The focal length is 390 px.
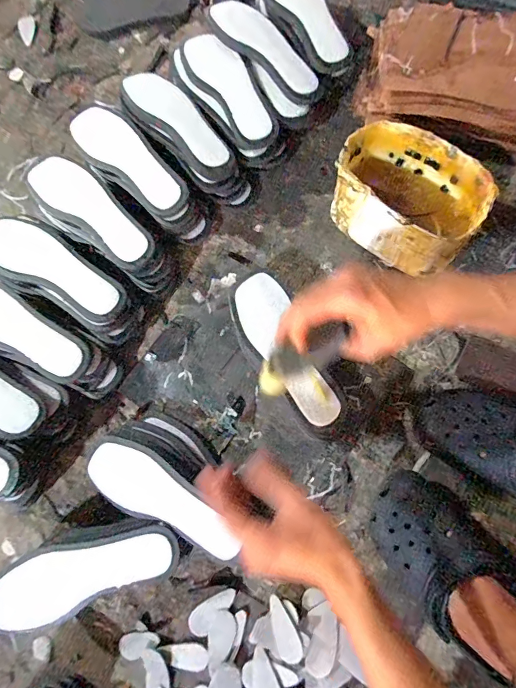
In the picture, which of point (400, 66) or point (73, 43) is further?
point (73, 43)

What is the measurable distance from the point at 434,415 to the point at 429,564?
182mm

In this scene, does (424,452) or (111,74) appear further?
(111,74)

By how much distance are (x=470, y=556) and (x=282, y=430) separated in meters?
0.262

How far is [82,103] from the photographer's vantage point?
74.3 centimetres

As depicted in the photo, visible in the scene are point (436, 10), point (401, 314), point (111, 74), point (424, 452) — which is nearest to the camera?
point (401, 314)

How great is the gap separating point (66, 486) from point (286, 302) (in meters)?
0.412

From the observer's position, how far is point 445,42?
0.583m

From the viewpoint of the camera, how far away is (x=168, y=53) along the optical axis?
2.476 feet

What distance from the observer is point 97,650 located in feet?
1.798

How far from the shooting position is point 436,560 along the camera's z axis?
0.457m

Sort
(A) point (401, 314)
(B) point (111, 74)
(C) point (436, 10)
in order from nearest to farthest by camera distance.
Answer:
(A) point (401, 314), (C) point (436, 10), (B) point (111, 74)

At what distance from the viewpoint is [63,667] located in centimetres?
55.6

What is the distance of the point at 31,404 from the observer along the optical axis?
0.514 metres

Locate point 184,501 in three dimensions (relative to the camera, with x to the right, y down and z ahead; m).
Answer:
(-0.088, 0.189, 0.471)

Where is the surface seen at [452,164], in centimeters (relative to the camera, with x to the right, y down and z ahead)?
(25.5, -23.5, 51.4)

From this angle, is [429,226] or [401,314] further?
[429,226]

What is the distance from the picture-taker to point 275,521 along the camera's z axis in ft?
1.141

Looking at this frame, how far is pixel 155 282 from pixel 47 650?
0.556m

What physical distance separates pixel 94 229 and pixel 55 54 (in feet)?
1.592

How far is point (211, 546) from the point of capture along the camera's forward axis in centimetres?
46.4

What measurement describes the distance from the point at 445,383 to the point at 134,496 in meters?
0.441

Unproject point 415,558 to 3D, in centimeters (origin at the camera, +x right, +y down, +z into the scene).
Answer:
(18.7, 25.5, 46.7)
